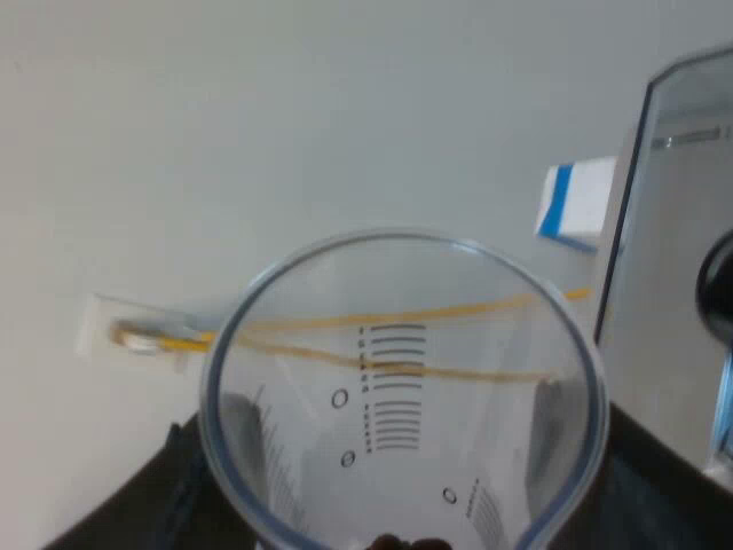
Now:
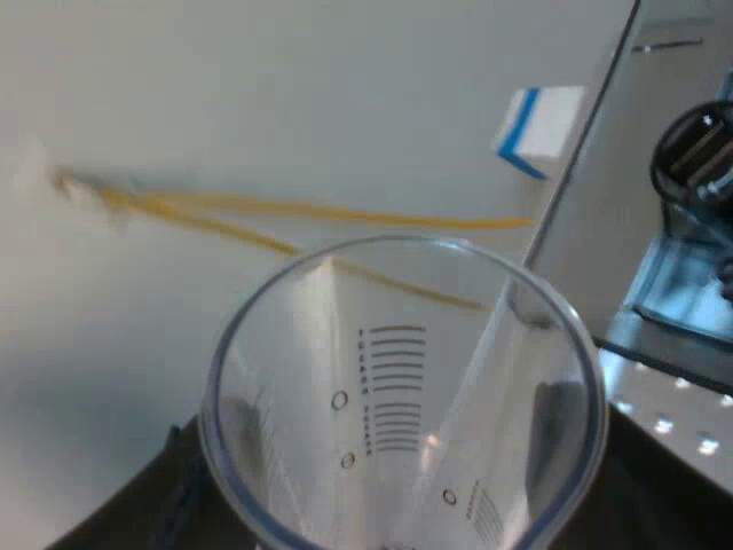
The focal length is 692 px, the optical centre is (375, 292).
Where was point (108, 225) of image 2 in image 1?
[169, 370]
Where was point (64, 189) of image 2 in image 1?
[122, 343]
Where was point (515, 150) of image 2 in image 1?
[559, 229]
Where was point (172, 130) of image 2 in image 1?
[218, 266]
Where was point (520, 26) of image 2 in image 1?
[542, 103]
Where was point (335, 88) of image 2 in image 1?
[368, 197]
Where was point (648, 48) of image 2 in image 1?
[670, 141]
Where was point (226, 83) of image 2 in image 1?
[263, 212]
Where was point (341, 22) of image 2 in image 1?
[365, 133]
